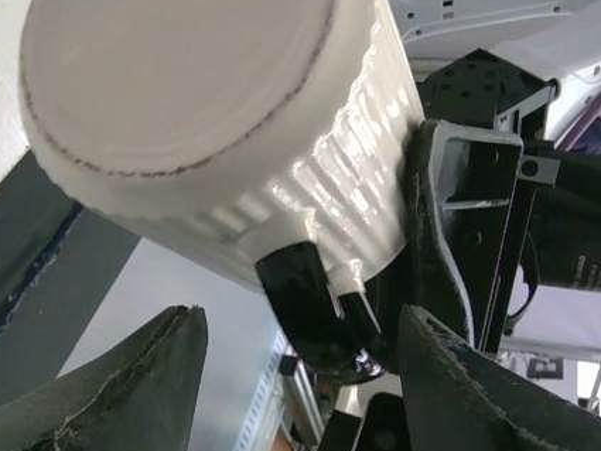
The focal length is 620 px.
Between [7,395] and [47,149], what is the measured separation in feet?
0.96

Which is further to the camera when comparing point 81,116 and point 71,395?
point 81,116

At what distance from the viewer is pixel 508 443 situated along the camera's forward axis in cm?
7.1

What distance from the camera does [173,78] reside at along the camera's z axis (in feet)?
0.43

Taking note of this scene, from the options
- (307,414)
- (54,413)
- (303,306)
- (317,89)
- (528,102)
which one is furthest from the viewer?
(307,414)

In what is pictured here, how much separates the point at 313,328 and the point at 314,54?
0.07 m

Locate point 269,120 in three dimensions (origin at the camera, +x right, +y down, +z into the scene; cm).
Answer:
(-0.6, -2.1, 12.2)

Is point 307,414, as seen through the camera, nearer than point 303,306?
No

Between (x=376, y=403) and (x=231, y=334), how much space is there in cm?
38.4

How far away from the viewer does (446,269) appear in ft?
0.63

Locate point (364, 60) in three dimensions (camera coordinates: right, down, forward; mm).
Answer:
(13, -34, 128)

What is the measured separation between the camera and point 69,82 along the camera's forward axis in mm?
136

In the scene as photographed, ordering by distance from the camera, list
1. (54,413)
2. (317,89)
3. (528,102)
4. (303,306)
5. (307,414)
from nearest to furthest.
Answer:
(54,413)
(317,89)
(303,306)
(528,102)
(307,414)

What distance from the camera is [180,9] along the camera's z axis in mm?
137

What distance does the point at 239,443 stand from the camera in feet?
2.14

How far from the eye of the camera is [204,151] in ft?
0.41

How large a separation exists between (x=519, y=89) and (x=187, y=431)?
0.996ft

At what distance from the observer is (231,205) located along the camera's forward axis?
130 mm

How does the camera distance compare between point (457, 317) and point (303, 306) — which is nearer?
point (303, 306)

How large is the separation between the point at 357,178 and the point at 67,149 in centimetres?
6.7

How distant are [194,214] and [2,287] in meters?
0.28

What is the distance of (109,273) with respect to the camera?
1.504 ft

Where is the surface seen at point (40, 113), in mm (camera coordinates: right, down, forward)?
(-57, -24, 135)
